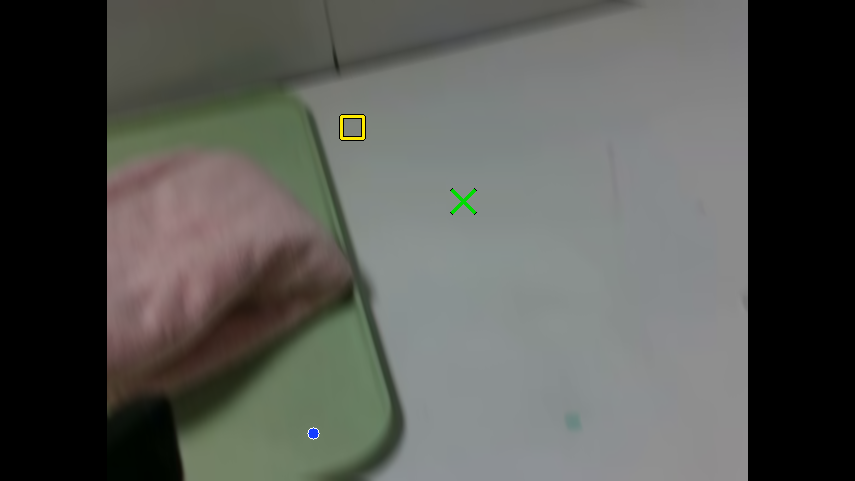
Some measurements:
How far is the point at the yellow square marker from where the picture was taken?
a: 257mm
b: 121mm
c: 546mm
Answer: c: 546mm
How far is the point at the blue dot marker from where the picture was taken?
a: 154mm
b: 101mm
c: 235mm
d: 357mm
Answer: d: 357mm
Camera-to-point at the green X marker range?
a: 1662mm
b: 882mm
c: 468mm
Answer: c: 468mm
